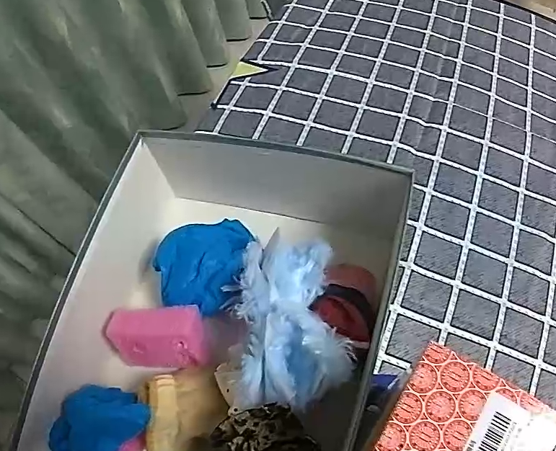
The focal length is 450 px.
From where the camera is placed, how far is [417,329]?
1.041 feet

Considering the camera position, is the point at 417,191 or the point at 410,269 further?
the point at 417,191

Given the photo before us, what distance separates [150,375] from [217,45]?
43.02 inches

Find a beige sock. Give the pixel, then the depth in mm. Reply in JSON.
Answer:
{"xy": [180, 407], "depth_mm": 271}

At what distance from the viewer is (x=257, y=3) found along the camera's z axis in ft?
4.310

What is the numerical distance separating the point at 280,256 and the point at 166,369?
0.427 feet

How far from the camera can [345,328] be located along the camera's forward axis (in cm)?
28.3

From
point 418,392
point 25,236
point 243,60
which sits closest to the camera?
point 418,392

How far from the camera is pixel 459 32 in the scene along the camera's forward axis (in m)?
0.474

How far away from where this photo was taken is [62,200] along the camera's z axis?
0.809 metres

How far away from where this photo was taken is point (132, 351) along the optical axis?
304mm

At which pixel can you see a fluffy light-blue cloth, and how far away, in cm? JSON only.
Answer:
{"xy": [288, 335], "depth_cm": 24.5}

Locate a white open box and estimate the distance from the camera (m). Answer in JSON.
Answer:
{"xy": [108, 234], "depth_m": 0.303}

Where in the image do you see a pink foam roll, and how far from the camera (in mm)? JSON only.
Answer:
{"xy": [159, 338], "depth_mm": 289}

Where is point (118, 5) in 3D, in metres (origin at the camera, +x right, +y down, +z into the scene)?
(-0.313, -0.479, 0.807)

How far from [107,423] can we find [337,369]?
0.490 feet

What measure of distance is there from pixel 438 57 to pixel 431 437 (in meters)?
0.426

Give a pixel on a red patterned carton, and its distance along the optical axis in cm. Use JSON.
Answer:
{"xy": [469, 450], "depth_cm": 14.9}

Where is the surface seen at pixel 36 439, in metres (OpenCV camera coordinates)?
(-0.162, 0.133, 0.237)

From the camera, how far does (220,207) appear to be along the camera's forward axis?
0.387 m

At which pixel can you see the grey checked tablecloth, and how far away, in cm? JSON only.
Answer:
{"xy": [512, 140], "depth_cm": 39.0}

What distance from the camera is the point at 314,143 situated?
16.26 inches

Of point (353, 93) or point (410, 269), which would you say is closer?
point (410, 269)
